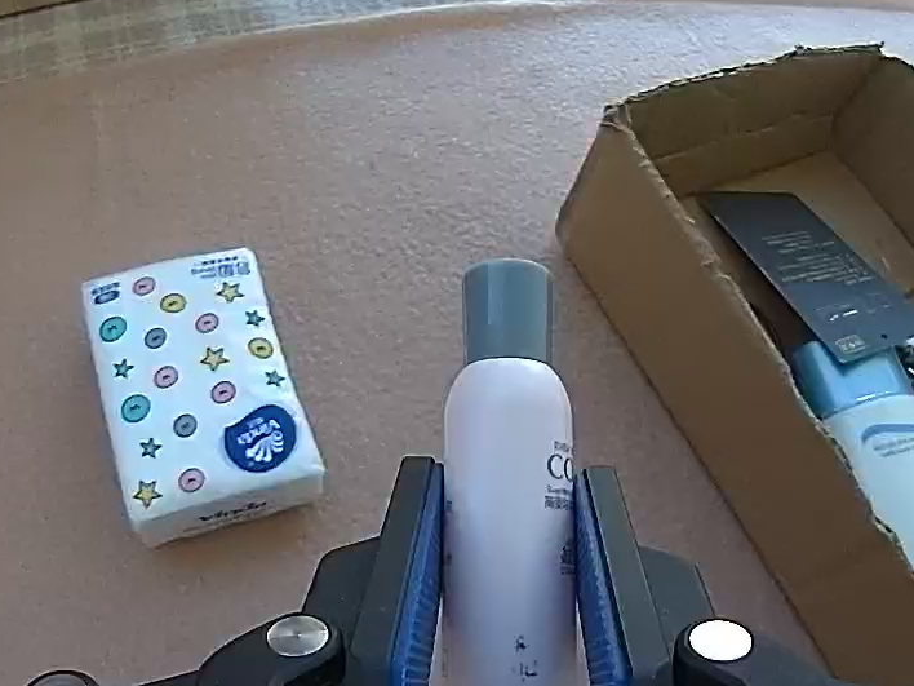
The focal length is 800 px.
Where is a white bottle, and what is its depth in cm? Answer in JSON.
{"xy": [506, 615], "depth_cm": 10.3}
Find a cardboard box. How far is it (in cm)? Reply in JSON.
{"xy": [851, 132], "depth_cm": 33.9}
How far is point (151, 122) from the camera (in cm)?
27.8
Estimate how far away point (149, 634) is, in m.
0.18
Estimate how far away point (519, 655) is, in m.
0.10
